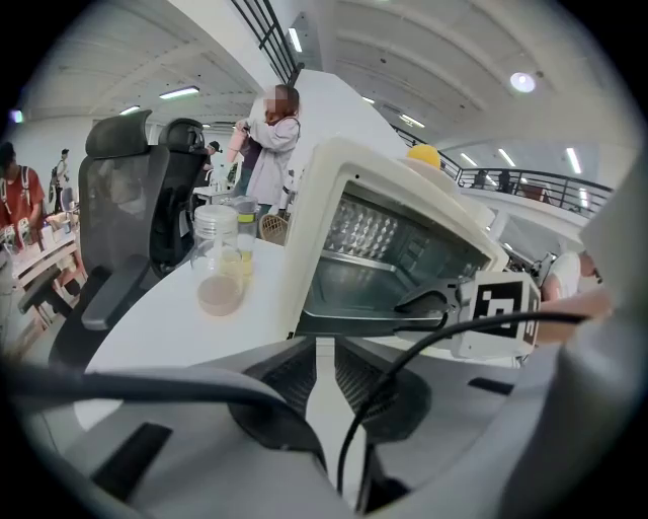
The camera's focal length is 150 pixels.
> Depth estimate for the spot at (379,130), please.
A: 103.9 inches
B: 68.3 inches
A
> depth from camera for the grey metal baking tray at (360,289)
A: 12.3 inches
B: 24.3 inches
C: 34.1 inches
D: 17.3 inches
A
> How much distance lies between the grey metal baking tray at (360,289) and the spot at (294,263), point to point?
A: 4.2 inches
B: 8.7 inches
B
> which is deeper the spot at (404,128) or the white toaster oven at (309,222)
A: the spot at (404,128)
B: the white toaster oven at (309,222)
A
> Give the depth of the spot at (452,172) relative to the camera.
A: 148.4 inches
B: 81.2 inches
A
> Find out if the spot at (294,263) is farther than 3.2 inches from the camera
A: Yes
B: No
A
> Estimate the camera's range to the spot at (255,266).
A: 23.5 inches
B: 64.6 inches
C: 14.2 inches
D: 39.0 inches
C
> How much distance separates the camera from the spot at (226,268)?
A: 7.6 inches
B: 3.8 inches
A
